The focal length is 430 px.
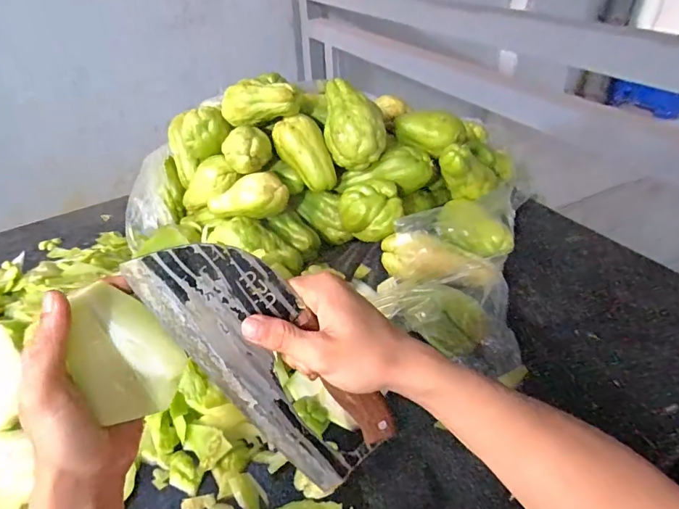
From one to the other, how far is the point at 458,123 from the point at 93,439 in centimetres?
51.9

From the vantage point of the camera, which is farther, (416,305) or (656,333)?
(656,333)

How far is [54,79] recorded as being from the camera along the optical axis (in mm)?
1265

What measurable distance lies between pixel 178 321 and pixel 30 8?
1392 millimetres

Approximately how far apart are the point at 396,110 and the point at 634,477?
543 millimetres

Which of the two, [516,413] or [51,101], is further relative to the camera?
[51,101]

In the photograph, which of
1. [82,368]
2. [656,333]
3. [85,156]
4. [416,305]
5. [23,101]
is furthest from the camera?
[85,156]

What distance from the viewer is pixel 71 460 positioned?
0.761 ft

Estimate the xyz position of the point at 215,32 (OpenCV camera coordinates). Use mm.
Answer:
(-408, -724, 1363)

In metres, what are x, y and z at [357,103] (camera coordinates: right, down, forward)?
(0.021, -0.190, 0.545)

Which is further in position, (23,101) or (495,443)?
(23,101)

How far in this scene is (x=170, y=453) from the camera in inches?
15.39

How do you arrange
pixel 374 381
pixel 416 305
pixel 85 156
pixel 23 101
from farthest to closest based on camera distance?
pixel 85 156
pixel 23 101
pixel 416 305
pixel 374 381

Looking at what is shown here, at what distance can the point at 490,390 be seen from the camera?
306 millimetres

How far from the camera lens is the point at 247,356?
0.301 metres

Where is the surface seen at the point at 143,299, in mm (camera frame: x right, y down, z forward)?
(-130, 30, 274)

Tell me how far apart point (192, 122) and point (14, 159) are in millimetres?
1106

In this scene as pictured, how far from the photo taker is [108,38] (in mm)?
1268

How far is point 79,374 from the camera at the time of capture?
0.242m

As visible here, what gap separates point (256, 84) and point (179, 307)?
14.60 inches

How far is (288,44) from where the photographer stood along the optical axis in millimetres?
1456

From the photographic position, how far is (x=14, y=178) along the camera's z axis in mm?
1302
